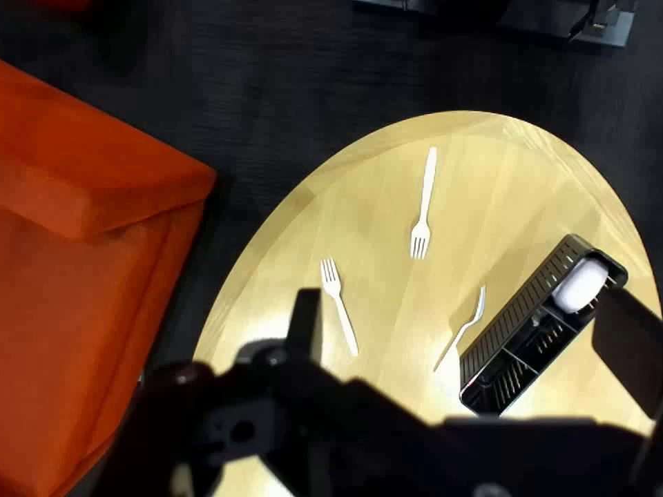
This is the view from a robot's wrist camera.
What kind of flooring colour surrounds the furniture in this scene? The floor surrounding the furniture is very dark, nearly black.
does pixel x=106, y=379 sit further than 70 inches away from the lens No
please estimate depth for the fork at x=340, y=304 30.3 inches
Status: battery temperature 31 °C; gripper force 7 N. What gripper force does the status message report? The status message reports a gripper force of 7 N.
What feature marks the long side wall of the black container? The long side wall of the black container has a row of narrow slots.
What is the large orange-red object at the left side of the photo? It appears to be a piece of upholstered seating, such as a sofa or an armchair.
